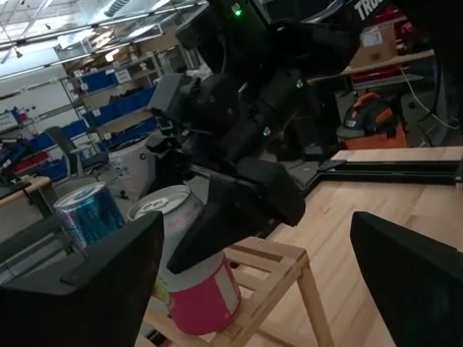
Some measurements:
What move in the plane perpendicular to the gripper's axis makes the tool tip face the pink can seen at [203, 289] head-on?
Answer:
3.5 cm to the left; 12.0 cm down
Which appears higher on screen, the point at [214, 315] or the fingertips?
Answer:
the fingertips
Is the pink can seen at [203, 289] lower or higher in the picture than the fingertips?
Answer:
lower
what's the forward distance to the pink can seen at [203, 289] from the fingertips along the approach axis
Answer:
11.2 cm
